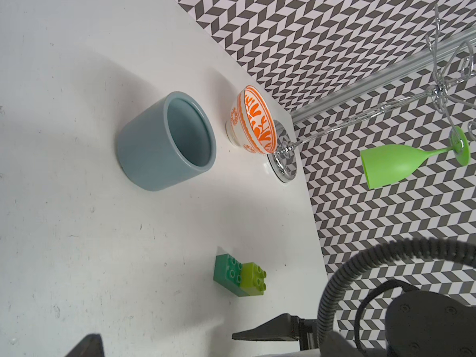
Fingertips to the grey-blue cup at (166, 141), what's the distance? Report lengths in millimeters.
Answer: ~168 millimeters
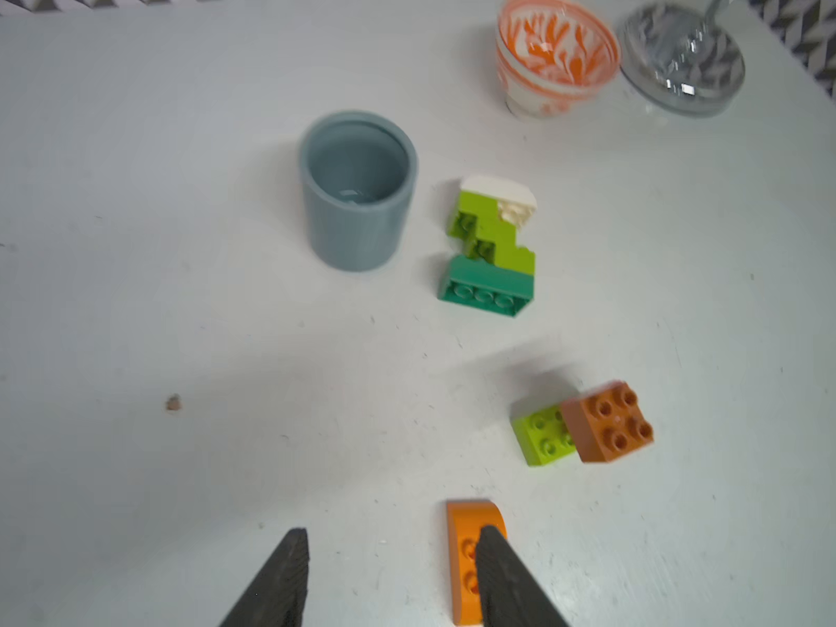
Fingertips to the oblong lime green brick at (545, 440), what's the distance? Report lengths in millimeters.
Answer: ~176 millimeters
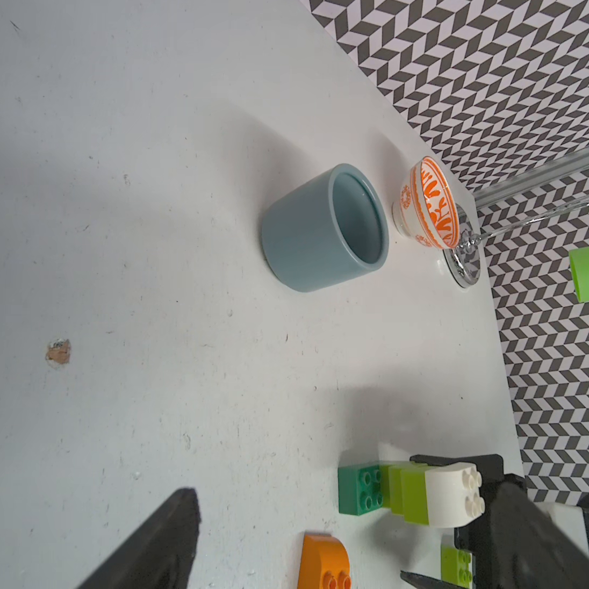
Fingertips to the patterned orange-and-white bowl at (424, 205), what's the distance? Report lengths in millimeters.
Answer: ~382 millimeters
